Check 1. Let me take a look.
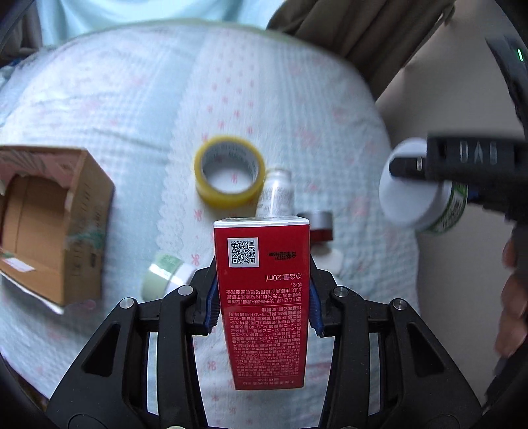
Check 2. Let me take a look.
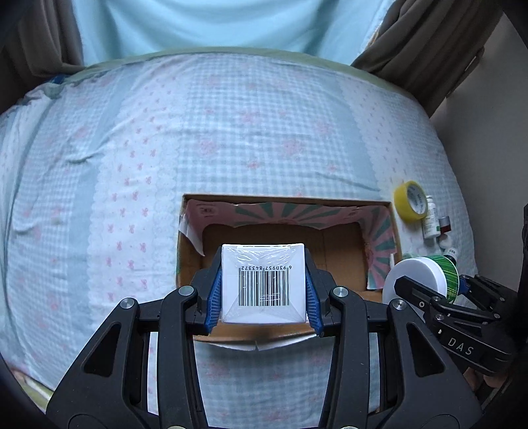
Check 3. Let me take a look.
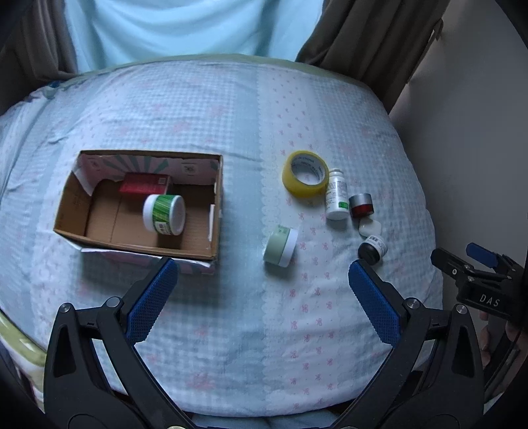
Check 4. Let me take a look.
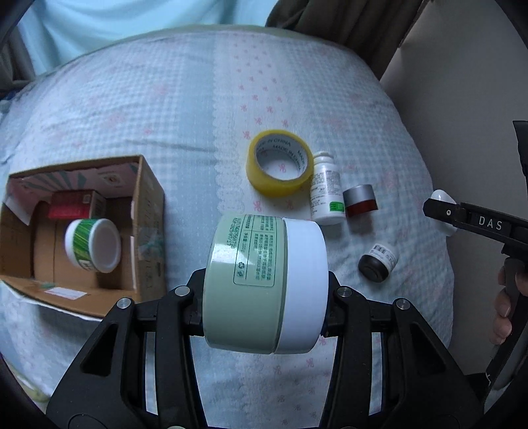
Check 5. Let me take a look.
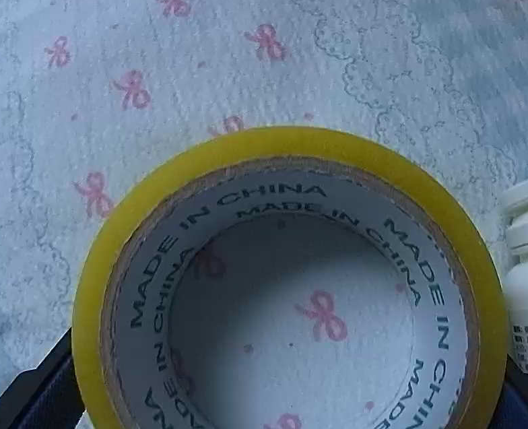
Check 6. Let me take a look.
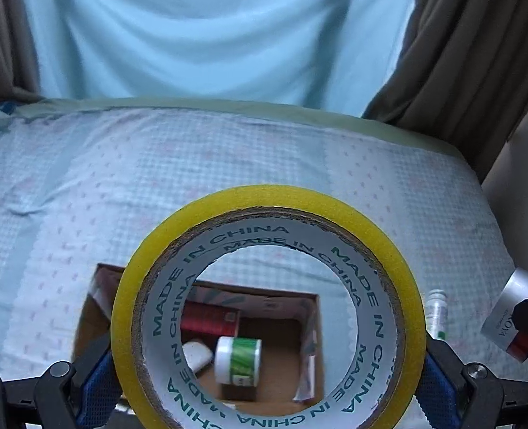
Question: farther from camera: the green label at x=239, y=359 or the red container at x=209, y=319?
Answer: the red container

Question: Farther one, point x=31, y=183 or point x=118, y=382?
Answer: point x=31, y=183

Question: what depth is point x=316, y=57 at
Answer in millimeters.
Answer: 854 millimeters

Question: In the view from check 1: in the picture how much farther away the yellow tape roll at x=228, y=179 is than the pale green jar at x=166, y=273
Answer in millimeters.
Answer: 109 millimeters

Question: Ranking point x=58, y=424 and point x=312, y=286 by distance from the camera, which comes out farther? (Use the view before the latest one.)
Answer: point x=312, y=286

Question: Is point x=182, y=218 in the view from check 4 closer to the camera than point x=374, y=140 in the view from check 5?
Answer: no

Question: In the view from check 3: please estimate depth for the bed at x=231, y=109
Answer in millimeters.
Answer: 481 millimeters

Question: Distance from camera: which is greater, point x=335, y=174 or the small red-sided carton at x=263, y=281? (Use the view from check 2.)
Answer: point x=335, y=174

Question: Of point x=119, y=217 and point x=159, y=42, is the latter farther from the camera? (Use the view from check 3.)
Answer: yes

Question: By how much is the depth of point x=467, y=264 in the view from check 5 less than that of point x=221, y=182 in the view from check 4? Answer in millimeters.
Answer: 210 millimeters

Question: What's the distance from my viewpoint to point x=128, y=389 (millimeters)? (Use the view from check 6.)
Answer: 75 millimeters

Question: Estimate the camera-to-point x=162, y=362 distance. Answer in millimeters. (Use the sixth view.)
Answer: 89 millimeters

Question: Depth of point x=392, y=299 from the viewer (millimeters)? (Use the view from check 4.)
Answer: 260 millimeters

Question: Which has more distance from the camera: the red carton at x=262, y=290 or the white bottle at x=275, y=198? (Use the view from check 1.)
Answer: the white bottle

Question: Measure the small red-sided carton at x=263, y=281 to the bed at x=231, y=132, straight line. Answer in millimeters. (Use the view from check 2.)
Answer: 344 millimeters

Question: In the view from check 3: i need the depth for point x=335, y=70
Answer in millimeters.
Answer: 684 millimeters

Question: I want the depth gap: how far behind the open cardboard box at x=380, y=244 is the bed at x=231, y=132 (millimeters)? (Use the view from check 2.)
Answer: 84 millimeters

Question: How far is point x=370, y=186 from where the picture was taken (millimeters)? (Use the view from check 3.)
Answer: 451 millimeters

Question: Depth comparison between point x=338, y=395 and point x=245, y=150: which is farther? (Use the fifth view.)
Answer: point x=338, y=395

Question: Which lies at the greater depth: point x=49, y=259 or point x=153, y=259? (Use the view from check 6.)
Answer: point x=49, y=259

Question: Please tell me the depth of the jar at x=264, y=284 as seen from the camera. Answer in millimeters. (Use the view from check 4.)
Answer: 64 millimeters

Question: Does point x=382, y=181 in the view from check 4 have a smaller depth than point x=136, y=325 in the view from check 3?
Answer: no

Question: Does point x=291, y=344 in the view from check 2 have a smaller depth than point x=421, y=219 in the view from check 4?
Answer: yes

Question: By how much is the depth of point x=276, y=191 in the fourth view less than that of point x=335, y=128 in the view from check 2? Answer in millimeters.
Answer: 163 millimeters

